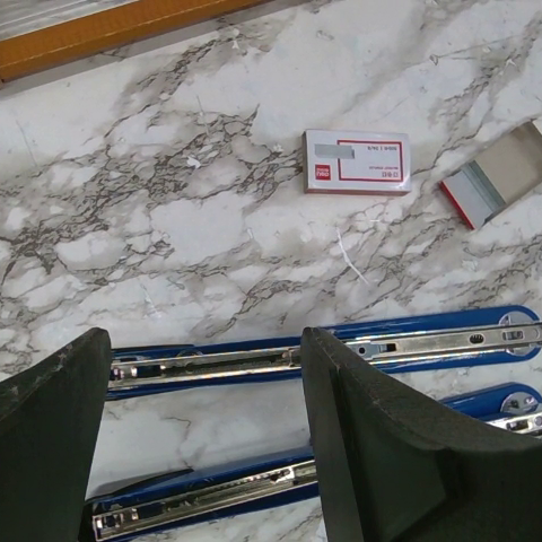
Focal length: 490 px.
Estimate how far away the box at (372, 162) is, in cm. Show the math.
True size ≈ 6.8 cm
Edges: (306, 161), (410, 164)
Size in pixels = √((410 − 306)² + (164 − 161)²) = 104 px
Distance = focal length × true size / size in pixels = 490 × 6.8 / 104 = 32.0 cm
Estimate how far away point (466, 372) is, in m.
0.311
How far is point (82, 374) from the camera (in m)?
0.116
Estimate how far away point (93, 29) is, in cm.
28.5
